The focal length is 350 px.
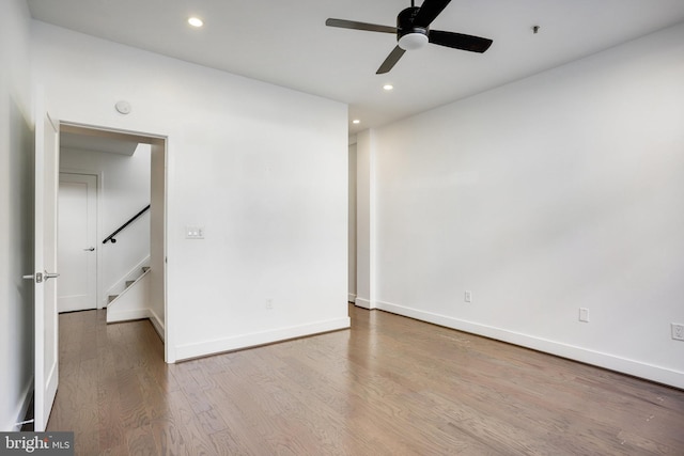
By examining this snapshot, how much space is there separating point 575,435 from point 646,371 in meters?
1.33

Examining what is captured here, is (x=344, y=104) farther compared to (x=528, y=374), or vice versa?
(x=344, y=104)

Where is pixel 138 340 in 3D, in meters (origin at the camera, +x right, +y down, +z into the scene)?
(-2.25, 1.24, 3.86)

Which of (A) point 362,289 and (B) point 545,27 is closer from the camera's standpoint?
(B) point 545,27

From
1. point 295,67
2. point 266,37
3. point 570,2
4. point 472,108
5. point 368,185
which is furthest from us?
point 368,185

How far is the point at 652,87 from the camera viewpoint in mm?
2844

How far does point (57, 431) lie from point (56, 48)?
8.98ft

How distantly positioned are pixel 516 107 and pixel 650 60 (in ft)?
3.59

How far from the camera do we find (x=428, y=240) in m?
4.62

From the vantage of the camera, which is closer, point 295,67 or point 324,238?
point 295,67

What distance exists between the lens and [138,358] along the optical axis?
10.8 feet

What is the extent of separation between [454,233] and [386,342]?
1569 mm

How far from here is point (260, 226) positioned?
3705mm

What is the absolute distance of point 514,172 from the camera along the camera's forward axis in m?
3.73

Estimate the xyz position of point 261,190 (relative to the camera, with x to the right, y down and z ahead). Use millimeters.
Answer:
(-858, -398, 3715)

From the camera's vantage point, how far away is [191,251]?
3299 millimetres

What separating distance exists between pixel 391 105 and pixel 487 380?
326cm

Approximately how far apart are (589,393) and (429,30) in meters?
2.82

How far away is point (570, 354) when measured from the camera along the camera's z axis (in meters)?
3.27

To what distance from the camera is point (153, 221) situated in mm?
4777

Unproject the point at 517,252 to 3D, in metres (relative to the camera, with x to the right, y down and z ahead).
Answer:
(1.86, 0.26, 3.69)

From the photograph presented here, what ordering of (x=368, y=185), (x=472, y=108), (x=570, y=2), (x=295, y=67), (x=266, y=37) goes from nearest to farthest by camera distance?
(x=570, y=2) < (x=266, y=37) < (x=295, y=67) < (x=472, y=108) < (x=368, y=185)

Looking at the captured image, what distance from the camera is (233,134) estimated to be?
3.54 meters
